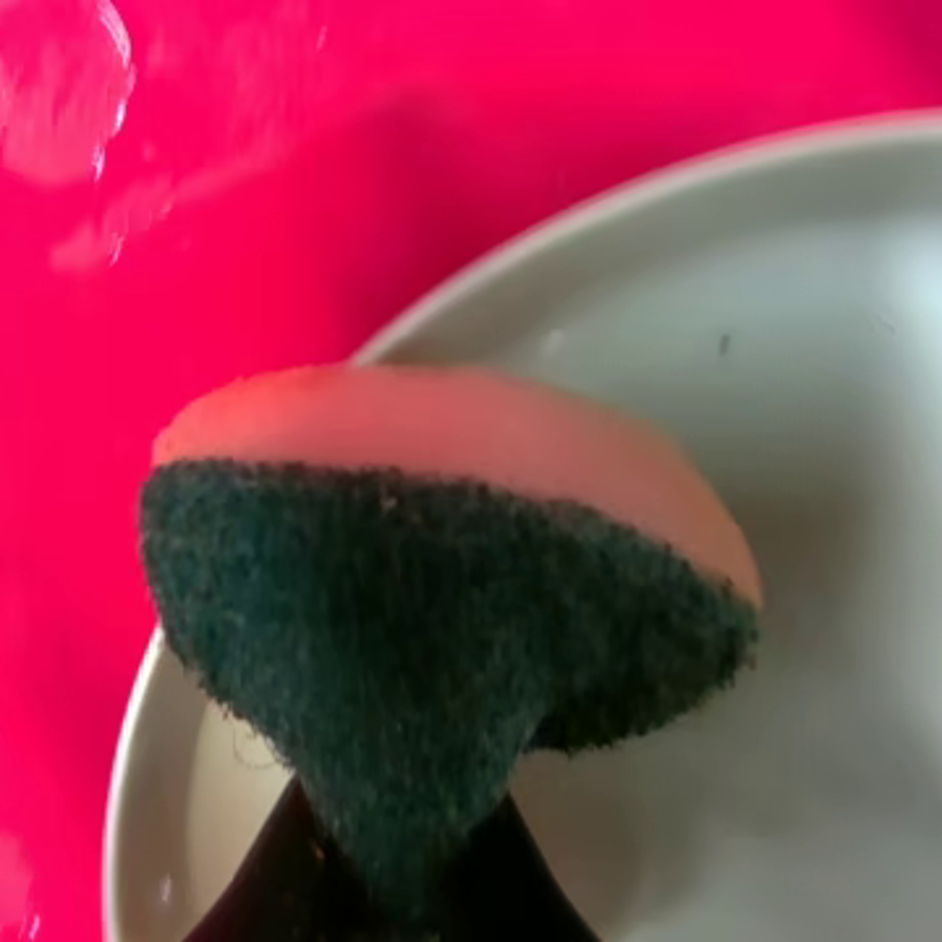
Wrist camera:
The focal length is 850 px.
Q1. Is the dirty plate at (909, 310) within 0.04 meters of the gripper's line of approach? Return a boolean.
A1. false

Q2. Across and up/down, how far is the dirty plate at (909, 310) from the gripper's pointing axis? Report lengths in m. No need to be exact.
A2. 0.06 right and 0.05 up

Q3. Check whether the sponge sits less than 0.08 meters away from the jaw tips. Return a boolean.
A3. true

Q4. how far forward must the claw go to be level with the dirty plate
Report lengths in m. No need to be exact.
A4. 0.03

